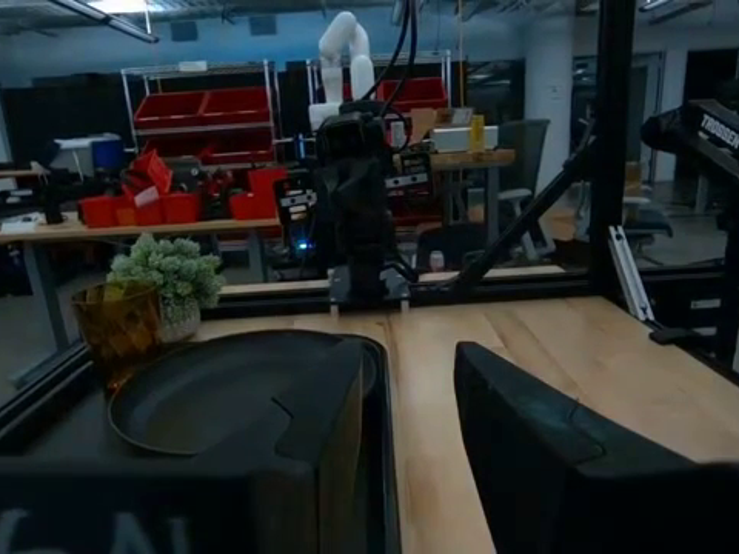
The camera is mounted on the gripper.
Query: distance pixel (105, 310) and pixel (668, 414)
(Unit: inches) Number only.
Result: 21.7
Query: What's the depth of pixel (163, 40) in this frame (inches)? Number only.
Result: 183.0
Query: is pixel (163, 223) further away than 200 in from cam
(Y/N)
Result: N
Query: Say the depth of pixel (105, 310). (Unit: inches) Number only.
Result: 20.2
Query: I need to know which of pixel (30, 313) and pixel (668, 414) is farther from the camera.
Result: pixel (30, 313)
Query: What distance separates pixel (353, 276) from the camera (inches)? Number only.
Result: 29.9
Query: Need depth of pixel (330, 205) from the camera. (Unit: inches) Number only.
Result: 20.9
